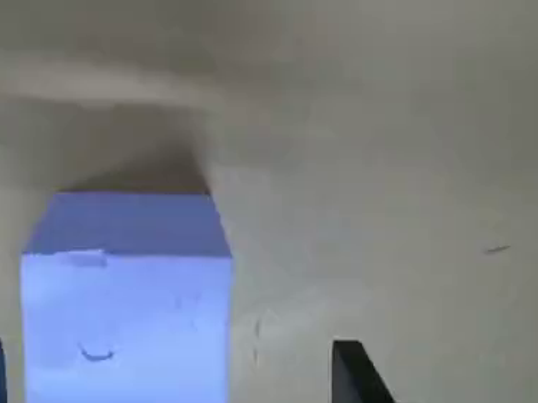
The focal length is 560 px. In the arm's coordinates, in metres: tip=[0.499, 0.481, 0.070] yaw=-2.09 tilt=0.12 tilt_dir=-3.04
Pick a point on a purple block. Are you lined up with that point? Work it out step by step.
Purple block: pixel (126, 273)
Spot straight below the gripper: (173, 344)
Offset right in the picture ≈ -0.012 m
Offset up in the picture ≈ 0.025 m
Picture right, in the arm's axes = (cos(yaw), sin(yaw)) = (cos(-2.09), sin(-2.09)) = (-0.496, -0.868)
Picture up, in the arm's axes = (-sin(yaw), cos(yaw)) = (0.868, -0.496)
Move = offset right × picture right + offset up × picture up = -0.012 × (-0.496, -0.868) + 0.025 × (0.868, -0.496) = (0.028, -0.002) m
Goal = tip + move = (0.499, 0.481) + (0.028, -0.002) = (0.527, 0.479) m
Length of the move = √(0.028² + (-0.002)²) = 0.028 m
Lined up (within 0.02 m)? 0.028 ≥ 0.02, so no
